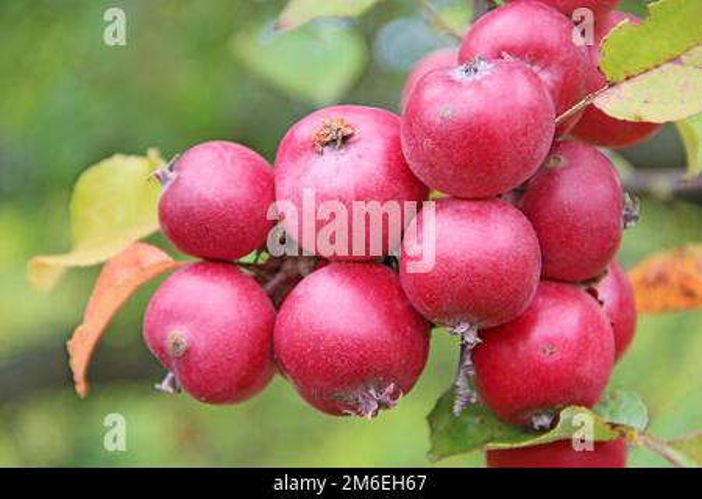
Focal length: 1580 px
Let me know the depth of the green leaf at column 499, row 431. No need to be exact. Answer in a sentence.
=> In camera coordinates, the green leaf at column 499, row 431 has a depth of 15 inches.
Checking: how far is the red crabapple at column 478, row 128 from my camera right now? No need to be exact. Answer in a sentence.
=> The red crabapple at column 478, row 128 appears at a camera distance of 14 inches.
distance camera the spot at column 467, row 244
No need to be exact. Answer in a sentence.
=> The spot at column 467, row 244 appears at a camera distance of 14 inches.
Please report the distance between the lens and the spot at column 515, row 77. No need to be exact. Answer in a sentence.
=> Seen from the camera, the spot at column 515, row 77 lies at a depth of 14 inches.
